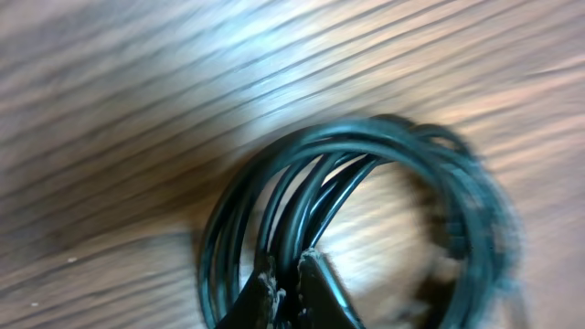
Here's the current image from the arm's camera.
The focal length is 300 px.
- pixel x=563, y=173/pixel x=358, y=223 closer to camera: pixel x=358, y=223
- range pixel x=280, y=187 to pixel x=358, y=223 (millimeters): 45
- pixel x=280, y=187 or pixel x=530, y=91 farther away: pixel x=530, y=91
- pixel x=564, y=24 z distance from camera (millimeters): 154
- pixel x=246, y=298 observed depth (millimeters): 64
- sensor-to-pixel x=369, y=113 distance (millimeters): 130
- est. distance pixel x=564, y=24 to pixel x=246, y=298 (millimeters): 204
